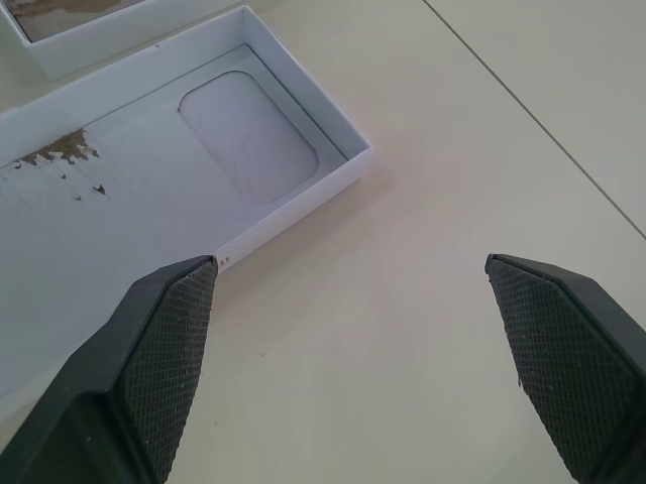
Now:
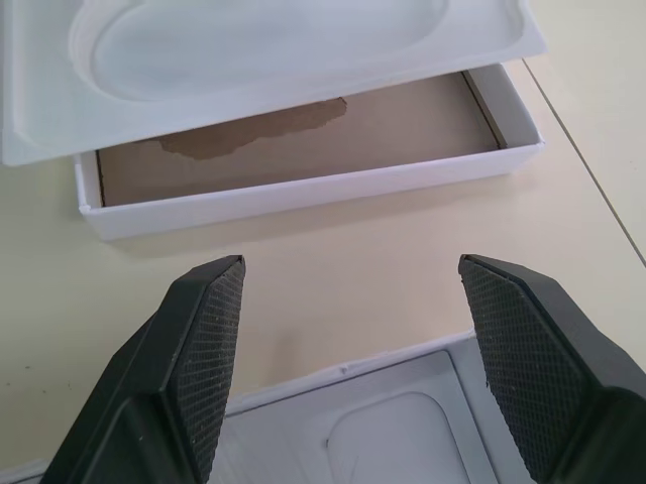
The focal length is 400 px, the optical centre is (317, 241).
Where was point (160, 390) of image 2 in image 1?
on the gripper
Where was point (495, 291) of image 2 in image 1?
on the gripper
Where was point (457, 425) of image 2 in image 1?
[262, 103]
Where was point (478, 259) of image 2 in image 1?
on the gripper
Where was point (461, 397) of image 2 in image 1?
[262, 88]
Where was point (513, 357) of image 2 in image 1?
on the gripper
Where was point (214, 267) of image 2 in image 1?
on the gripper
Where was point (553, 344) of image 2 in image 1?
on the gripper
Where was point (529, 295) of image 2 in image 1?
on the gripper
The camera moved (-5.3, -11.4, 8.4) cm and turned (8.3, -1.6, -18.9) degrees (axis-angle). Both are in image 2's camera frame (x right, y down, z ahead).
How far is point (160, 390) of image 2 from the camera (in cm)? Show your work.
Match in image 1: it moves with the camera, so can't triangulate
Depth by eye ≈ 5.7 cm
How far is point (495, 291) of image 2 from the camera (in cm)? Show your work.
Match in image 1: it moves with the camera, so can't triangulate
Depth by eye ≈ 8.3 cm
